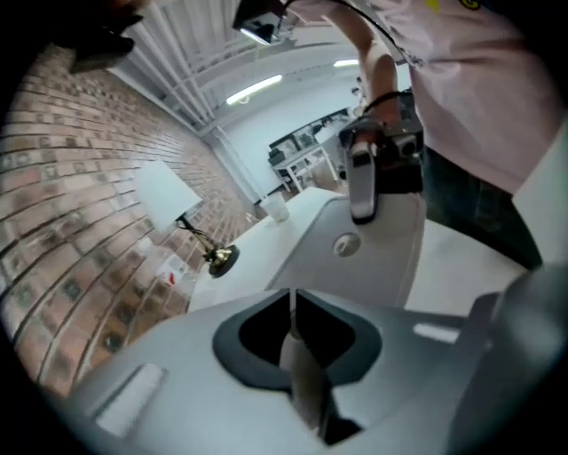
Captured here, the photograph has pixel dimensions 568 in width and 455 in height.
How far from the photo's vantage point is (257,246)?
39.8cm

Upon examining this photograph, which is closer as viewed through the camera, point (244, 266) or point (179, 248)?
point (244, 266)

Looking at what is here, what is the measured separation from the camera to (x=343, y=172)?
20.3 cm

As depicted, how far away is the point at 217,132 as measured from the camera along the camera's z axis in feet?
8.927

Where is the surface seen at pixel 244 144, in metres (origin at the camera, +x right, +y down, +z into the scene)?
(-1.169, -2.140, 3.085)

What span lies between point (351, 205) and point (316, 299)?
0.093 meters

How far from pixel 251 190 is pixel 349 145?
3718 millimetres

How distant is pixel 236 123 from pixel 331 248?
13.203 ft

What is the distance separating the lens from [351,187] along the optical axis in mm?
127

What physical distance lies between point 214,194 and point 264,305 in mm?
1474

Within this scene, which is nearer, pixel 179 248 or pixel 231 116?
pixel 179 248

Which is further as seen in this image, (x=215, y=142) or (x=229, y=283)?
(x=215, y=142)

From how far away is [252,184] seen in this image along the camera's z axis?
138.73 inches

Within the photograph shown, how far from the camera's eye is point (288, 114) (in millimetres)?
3020

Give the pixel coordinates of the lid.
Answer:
(378,258)

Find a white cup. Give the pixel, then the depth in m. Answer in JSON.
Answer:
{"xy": [276, 211], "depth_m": 0.401}

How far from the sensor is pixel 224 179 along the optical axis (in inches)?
85.44

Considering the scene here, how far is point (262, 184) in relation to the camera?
11.795 feet

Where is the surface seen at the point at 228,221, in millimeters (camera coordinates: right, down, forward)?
(-563, -39, 1175)
